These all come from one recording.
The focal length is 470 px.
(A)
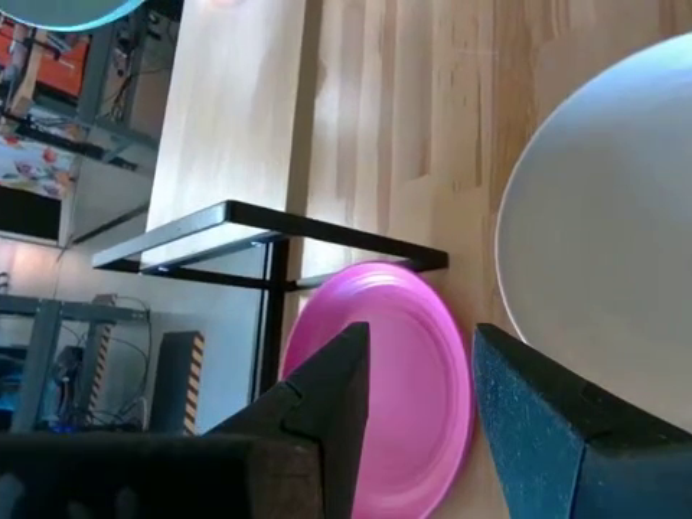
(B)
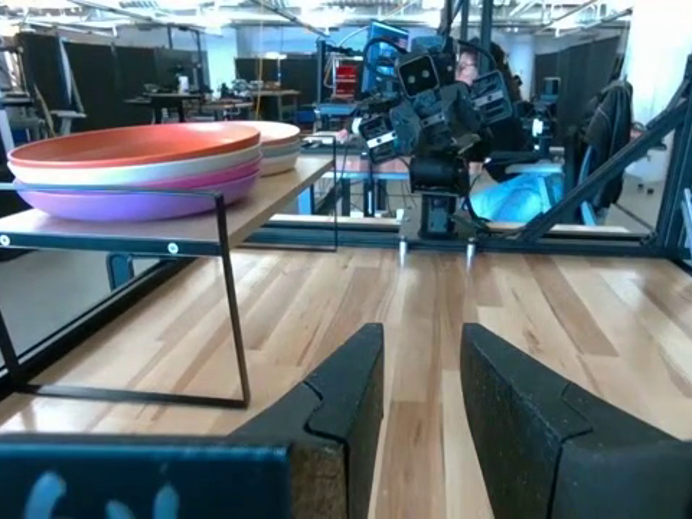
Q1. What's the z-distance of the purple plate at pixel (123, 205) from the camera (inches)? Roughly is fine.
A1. 14 in or so.

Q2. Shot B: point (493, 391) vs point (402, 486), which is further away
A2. Point (402, 486) is further away.

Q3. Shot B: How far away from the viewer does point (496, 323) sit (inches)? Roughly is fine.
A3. Looks like 20 in.

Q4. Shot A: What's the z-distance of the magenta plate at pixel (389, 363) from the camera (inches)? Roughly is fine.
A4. Roughly 14 in.

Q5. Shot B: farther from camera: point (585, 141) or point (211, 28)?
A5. The farther one is point (211, 28).

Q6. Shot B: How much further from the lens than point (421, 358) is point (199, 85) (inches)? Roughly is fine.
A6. Depth difference is 171 in.

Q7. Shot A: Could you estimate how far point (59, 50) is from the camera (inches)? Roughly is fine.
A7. Maybe 128 in.

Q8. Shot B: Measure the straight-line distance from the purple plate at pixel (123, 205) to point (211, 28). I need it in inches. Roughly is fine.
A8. My estimate is 194 in.

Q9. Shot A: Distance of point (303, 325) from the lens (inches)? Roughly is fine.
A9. It's roughly 16 in from the lens.

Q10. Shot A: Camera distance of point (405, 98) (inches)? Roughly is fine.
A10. Looks like 16 in.

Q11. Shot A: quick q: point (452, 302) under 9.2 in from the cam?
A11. No.

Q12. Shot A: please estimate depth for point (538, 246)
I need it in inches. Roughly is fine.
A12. Approximately 11 in.

